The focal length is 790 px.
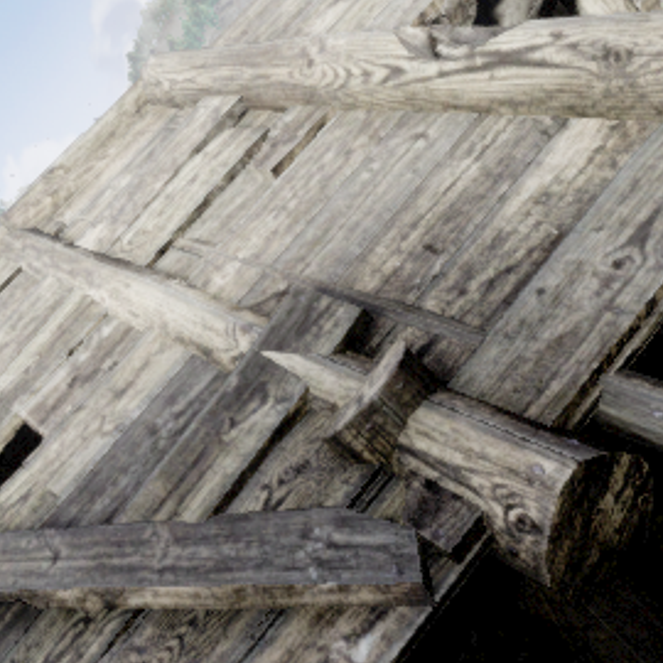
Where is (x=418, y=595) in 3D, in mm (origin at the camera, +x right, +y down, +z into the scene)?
(309, 948, 2683)

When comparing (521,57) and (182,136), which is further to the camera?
(182,136)

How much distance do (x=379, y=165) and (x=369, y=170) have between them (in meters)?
0.07

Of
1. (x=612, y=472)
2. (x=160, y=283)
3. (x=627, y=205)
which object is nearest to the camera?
(x=612, y=472)

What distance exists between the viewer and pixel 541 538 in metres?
2.59

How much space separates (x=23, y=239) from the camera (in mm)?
7168

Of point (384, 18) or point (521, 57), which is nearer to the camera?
point (521, 57)

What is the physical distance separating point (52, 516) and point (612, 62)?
12.3ft

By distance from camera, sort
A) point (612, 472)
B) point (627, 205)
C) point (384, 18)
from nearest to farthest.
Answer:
point (612, 472) < point (627, 205) < point (384, 18)

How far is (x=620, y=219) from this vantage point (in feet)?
11.6

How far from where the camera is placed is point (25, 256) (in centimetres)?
696

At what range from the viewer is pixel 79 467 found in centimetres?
456

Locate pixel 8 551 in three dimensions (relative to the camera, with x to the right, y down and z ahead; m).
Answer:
(-1.74, 1.19, 4.10)

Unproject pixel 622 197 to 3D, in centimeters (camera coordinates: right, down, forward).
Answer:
(129, -56, 363)

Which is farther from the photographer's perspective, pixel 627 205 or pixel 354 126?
pixel 354 126

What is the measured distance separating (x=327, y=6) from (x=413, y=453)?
17.4 ft

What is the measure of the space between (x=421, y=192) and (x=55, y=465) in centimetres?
269

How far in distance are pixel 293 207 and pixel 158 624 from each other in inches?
113

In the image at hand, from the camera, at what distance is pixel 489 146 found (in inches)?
179

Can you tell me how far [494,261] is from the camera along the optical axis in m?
3.87

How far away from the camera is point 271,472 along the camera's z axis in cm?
358

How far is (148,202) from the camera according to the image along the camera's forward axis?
639cm

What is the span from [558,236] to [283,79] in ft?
10.3
